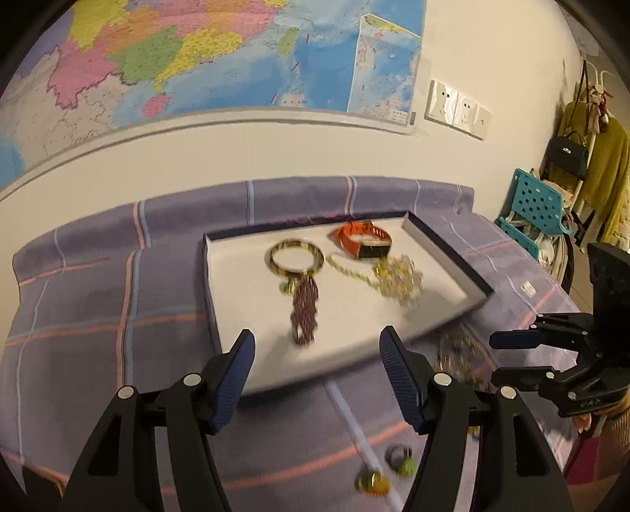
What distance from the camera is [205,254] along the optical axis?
0.233 meters

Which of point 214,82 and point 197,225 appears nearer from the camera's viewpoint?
point 214,82

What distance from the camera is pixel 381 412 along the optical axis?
160 millimetres

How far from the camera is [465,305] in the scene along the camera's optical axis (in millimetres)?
255

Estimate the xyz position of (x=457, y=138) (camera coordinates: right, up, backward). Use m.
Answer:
(0.331, 0.312, -0.429)

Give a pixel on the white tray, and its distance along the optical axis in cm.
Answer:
(244, 299), 22.5 cm

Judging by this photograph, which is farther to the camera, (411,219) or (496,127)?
(496,127)

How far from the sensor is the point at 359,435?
0.145 metres

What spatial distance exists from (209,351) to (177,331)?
3.8 centimetres

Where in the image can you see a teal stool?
[532, 213]

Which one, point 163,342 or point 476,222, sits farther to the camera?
point 476,222

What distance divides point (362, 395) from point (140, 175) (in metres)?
0.377

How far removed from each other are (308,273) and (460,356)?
18.3 centimetres

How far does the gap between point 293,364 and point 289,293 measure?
7.6 cm

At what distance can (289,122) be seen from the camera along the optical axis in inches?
11.85

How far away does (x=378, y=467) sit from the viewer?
126 mm

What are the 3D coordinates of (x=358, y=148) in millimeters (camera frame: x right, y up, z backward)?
(74, 212, -371)

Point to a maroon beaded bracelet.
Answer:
(304,311)

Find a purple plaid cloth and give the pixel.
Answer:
(79, 307)

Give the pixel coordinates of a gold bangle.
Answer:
(296, 258)

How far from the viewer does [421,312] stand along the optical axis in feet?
0.787

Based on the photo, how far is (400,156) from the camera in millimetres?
413

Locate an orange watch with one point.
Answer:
(364,238)
